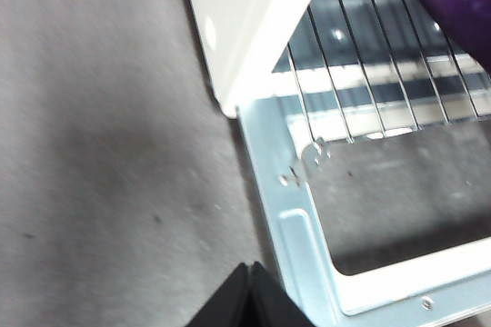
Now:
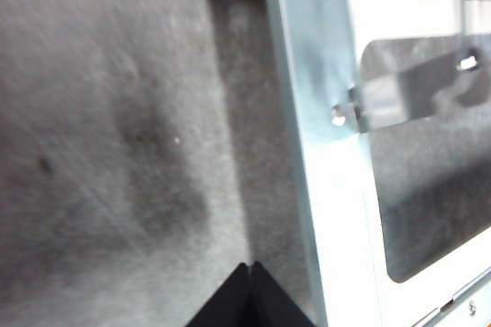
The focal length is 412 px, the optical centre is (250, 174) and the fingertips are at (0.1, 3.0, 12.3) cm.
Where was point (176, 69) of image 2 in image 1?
[217, 174]
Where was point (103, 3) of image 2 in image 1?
[180, 148]
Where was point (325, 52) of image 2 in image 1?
[271, 153]
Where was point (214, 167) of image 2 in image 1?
[239, 220]
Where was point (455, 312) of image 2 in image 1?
[409, 304]
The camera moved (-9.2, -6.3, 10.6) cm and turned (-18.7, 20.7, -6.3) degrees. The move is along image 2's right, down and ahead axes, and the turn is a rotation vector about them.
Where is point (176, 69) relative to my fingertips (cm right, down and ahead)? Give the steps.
In image 1: (217, 174)
Lens distortion: small
Without the rotation = (217, 174) rotated by (18.7, -20.7, 6.3) degrees = (56, 12)
Shift in x = 56 - 176 = -120 px
Pixels from centre = 56 - 250 = -194 px
Depth = (focal length * move right - pixels from centre * move ahead) / shift = (412 * (-9.2) - (-194) * 10.6) / (-120) = (-3790.4 - (-2056.4)) / (-120) = -1734 / (-120) = 14.4 cm
Right of the camera = (x - centre x) * depth / focal length = (176 - 250) * 14.4 / 412 = -2.6 cm
Down from the camera = (y - centre y) * depth / focal length = (69 - 174) * 14.4 / 412 = -3.7 cm
Offset = (right, down, depth) - fingertips = (-2.6, -3.7, 14.4) - (0.1, 3.0, 12.3) = (-2.7, -6.7, 2.1) cm
If I closed now, would that point be between the fingertips? no
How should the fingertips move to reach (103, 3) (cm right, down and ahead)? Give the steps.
In image 1: (180, 148)
Lens distortion: small
Without the rotation = (180, 148) rotated by (18.7, -20.7, 6.3) degrees = (6, -31)
Shift in x = 6 - 103 = -97 px
Pixels from centre = 6 - 250 = -244 px
Depth = (focal length * move right - pixels from centre * move ahead) / shift = (412 * (-9.2) - (-244) * 10.6) / (-97) = (-3790.4 - (-2586.4)) / (-97) = -1204 / (-97) = 12.4 cm
Right of the camera = (x - centre x) * depth / focal length = (103 - 250) * 12.4 / 412 = -4.4 cm
Down from the camera = (y - centre y) * depth / focal length = (3 - 174) * 12.4 / 412 = -5.1 cm
Offset = (right, down, depth) - fingertips = (-4.4, -5.1, 12.4) - (0.1, 3.0, 12.3) = (-4.5, -8.1, 0.1) cm
If I closed now, would that point be between the fingertips? no
